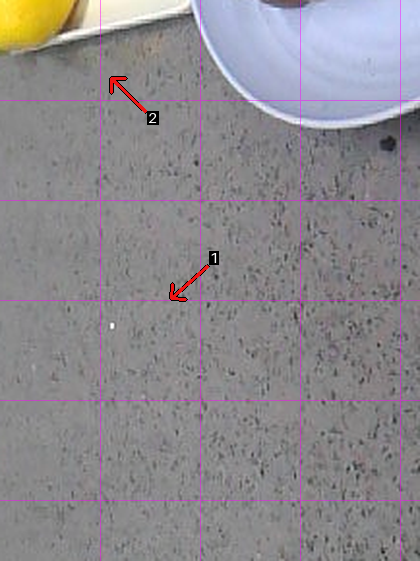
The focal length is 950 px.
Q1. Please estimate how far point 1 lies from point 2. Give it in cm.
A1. 13.8 cm

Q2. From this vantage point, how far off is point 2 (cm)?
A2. 51.6 cm

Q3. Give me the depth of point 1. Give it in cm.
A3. 45.9 cm

